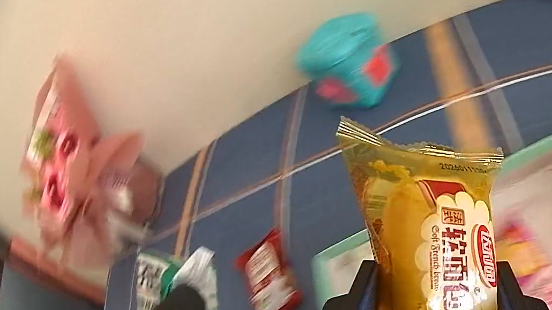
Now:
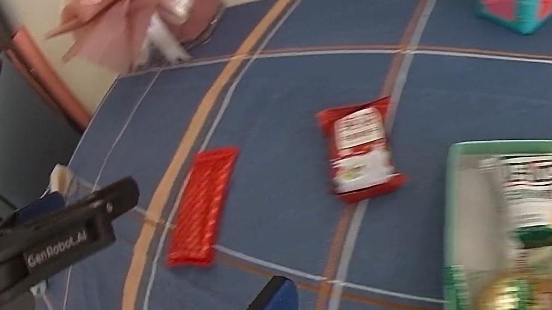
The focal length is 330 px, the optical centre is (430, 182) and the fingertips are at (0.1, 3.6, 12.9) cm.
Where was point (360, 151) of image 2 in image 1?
[265, 283]
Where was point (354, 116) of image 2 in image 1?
[256, 255]
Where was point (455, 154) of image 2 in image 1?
[318, 265]
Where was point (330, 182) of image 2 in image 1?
out of view
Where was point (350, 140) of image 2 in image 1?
[258, 277]
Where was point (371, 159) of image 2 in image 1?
[272, 288]
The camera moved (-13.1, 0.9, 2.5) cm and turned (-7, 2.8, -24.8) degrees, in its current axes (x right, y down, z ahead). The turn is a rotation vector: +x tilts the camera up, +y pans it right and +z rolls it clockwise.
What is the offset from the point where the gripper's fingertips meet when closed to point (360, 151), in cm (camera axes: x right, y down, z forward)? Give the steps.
Match in image 1: (265, 283)
Lens distortion: too large to triangulate
Depth by eye ≈ 23.9 cm
Right of the camera = (x - centre x) * depth / focal length = (360 - 430) * 23.9 / 330 = -5.1 cm
Down from the camera = (y - centre y) * depth / focal length = (151 - 182) * 23.9 / 330 = -2.2 cm
From the fingertips = (right, down, depth) - fingertips = (-5.1, -2.2, 23.9) - (0.1, 3.6, 12.9) = (-5.2, -5.8, 11.0) cm
Between the fingers? no
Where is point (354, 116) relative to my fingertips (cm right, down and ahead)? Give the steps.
Match in image 1: (256, 255)
Lens distortion: too large to triangulate
Depth by eye ≈ 25.6 cm
Right of the camera ≈ -6.1 cm
Down from the camera ≈ -5.3 cm
From the fingertips = (right, down, depth) - fingertips = (-6.1, -5.3, 25.6) - (0.1, 3.6, 12.9) = (-6.2, -8.9, 12.7) cm
Between the fingers? no
